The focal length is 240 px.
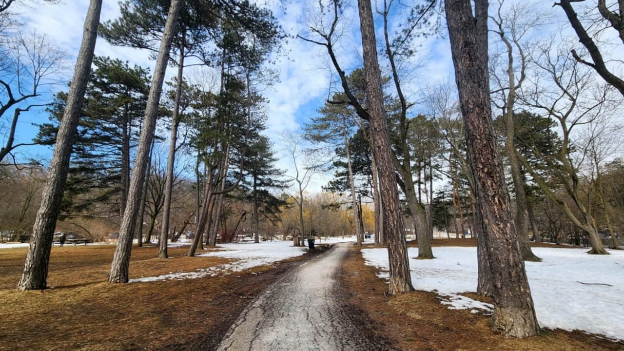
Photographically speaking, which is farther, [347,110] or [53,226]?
[347,110]

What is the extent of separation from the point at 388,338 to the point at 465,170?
9.93 m

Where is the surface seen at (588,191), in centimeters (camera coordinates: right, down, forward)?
(1424, 84, 1238)

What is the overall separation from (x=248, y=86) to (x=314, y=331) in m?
12.1

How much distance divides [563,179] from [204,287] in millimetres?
14671

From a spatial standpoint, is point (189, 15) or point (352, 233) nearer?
point (189, 15)

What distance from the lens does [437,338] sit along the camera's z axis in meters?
2.55

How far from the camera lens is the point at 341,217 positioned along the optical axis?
2040 inches

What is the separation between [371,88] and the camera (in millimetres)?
4809

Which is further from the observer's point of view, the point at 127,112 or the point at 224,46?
the point at 127,112

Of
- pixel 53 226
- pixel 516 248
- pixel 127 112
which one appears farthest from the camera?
pixel 127 112

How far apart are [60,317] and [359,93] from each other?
13.3 m

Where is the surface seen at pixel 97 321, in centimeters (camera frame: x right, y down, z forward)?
(-264, 181, 296)

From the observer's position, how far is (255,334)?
2.69 meters

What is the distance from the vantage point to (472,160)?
116 inches

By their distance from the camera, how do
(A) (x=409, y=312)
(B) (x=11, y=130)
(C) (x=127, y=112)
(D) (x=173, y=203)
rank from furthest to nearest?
(D) (x=173, y=203) > (C) (x=127, y=112) > (B) (x=11, y=130) > (A) (x=409, y=312)

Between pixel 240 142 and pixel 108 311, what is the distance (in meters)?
9.22

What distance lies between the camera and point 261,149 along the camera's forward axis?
1306 cm

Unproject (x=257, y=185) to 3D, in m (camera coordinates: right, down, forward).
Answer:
(-5.60, 0.97, 24.50)

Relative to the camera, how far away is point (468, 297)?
391 cm

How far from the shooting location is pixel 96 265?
7582 mm

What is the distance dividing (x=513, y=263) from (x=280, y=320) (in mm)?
2827

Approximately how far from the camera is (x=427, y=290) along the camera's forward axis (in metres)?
4.32
